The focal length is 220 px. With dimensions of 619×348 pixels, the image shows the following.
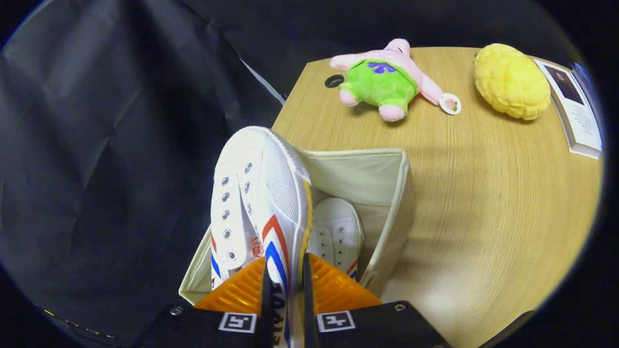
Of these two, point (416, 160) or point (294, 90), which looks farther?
point (294, 90)

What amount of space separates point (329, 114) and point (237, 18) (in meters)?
0.657

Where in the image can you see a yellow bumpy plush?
[511,81]

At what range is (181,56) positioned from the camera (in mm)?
644

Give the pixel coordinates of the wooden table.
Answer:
(494, 209)

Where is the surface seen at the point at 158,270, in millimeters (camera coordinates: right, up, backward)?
(-605, -470, -655)

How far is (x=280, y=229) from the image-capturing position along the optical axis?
13.2 cm

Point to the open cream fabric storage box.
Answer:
[389,183]

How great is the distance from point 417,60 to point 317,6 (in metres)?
0.400

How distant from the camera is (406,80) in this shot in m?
0.348

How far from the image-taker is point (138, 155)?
1.982 ft

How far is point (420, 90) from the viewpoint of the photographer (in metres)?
0.381

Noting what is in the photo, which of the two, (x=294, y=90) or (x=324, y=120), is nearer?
(x=324, y=120)

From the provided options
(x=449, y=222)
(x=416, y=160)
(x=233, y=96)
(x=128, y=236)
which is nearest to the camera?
(x=449, y=222)

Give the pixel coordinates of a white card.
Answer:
(574, 107)

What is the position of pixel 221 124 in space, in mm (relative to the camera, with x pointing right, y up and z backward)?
(-375, 245, -860)

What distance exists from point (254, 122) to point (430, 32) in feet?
2.836

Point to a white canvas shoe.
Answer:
(261, 190)

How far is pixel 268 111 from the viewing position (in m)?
1.034

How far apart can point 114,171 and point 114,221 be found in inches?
8.43

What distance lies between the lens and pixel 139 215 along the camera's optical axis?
0.617 metres

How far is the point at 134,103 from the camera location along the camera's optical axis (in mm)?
552
